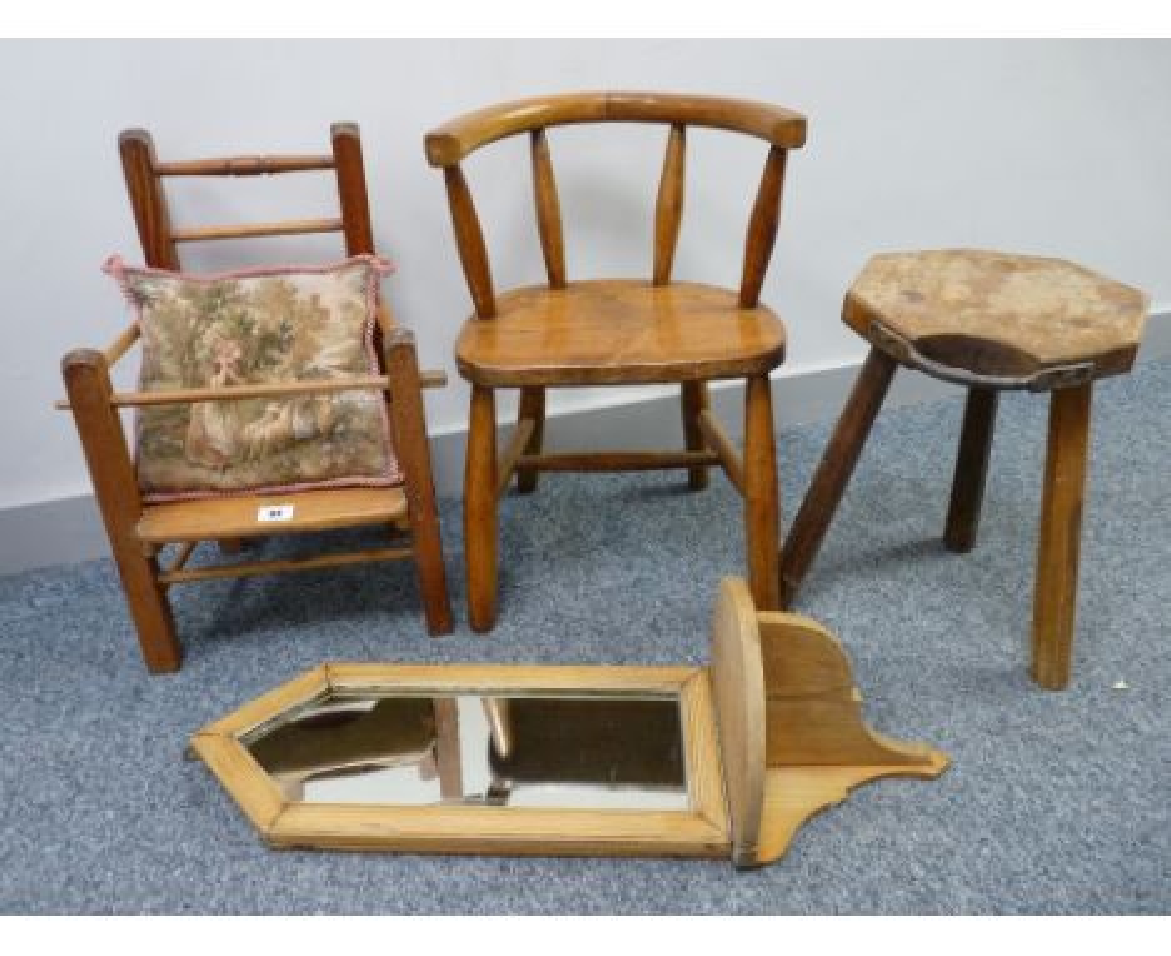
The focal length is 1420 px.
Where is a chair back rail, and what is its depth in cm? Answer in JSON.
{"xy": [671, 173], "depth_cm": 154.4}
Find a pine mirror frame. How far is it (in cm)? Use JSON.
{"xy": [481, 819], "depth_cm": 126.3}
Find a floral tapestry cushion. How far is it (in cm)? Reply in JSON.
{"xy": [258, 356], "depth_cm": 144.9}
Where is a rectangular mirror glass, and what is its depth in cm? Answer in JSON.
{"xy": [481, 749], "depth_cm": 134.7}
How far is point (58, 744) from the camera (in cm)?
138.5
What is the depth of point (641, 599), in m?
1.560
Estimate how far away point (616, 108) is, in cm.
150.8
